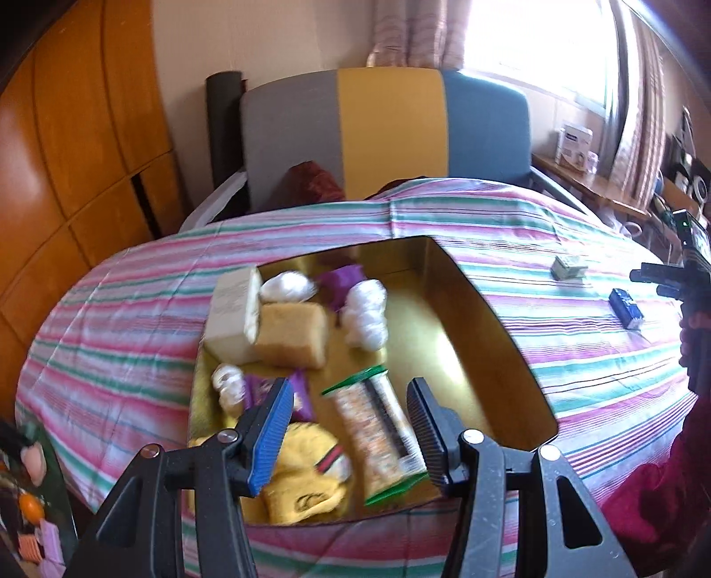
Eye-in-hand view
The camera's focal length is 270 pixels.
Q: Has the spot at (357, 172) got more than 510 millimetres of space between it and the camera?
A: Yes.
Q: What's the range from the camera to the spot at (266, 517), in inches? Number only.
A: 5.6
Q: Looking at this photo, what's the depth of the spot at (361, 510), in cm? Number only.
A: 16.9
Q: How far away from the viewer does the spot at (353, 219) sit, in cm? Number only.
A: 47.2
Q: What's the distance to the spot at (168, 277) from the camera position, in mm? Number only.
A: 418
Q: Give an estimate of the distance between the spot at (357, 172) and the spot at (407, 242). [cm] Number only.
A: 68.8
